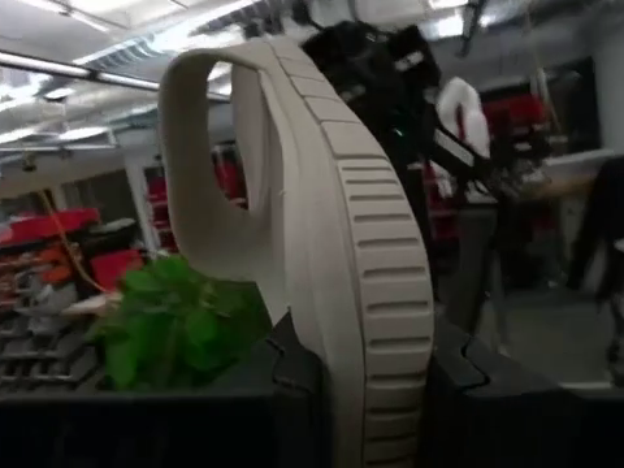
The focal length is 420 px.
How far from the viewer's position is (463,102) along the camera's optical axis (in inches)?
96.05

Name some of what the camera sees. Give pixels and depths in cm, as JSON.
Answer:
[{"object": "slide", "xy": [339, 221], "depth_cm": 8.4}]

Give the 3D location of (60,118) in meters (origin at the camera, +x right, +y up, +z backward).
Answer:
(-2.927, 1.339, -4.904)

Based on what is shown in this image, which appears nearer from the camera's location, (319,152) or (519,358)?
(319,152)

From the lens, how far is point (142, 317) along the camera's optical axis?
37.1 centimetres

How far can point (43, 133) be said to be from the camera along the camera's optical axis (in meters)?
4.850

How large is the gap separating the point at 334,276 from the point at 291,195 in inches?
0.84

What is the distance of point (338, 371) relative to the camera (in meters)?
0.075

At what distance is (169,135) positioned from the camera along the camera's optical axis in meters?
0.180

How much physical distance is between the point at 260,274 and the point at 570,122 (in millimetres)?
4878

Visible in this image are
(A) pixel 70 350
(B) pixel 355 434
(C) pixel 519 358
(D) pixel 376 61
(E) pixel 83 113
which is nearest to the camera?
(B) pixel 355 434

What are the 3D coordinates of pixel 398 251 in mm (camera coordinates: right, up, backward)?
(17, -3, -82)

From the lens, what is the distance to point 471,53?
4605mm

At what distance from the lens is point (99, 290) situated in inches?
118.75

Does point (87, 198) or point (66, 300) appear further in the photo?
point (87, 198)

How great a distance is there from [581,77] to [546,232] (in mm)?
2011

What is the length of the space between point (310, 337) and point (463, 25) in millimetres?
5124

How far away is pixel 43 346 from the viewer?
306.0cm
